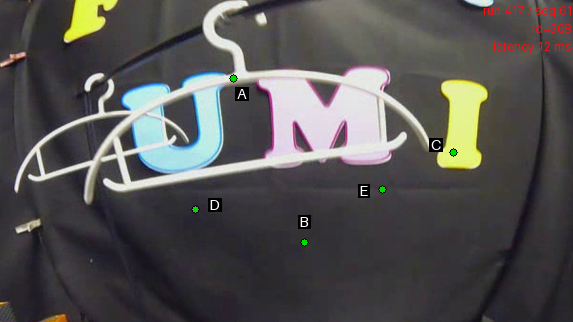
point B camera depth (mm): 893
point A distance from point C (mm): 777
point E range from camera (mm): 856
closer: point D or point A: point A
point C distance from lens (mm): 824
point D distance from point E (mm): 559
